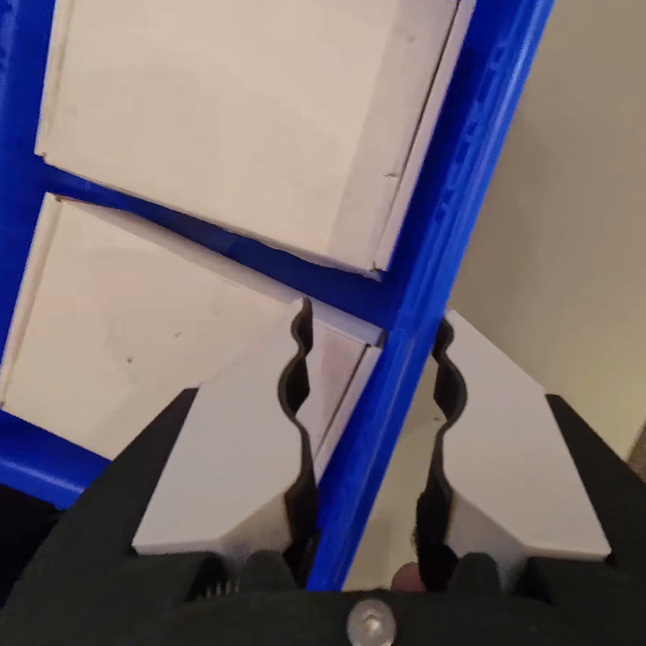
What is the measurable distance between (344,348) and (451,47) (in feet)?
0.40

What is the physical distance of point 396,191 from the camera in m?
0.16

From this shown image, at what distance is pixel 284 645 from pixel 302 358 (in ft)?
0.21

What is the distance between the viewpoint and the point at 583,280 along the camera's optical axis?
0.656 ft

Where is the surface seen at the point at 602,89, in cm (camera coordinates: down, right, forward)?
(-11.3, 13.7, 19.0)

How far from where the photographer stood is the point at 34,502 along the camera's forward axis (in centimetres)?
41.5

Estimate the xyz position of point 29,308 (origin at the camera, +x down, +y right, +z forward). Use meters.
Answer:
(-0.005, -0.131, 0.203)

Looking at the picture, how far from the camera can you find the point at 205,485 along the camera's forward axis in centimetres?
7.2

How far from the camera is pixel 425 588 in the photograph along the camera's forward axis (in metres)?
0.22

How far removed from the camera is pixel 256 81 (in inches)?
6.68

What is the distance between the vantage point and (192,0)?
17.1 cm

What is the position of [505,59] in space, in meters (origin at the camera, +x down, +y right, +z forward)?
(-0.078, 0.055, 0.120)

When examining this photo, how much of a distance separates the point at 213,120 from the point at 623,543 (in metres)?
0.19

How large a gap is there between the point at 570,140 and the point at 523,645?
22.3 centimetres

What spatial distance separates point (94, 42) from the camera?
181mm

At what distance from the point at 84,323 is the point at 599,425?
265mm

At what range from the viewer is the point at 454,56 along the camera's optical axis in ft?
0.50

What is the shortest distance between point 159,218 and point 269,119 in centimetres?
9.7
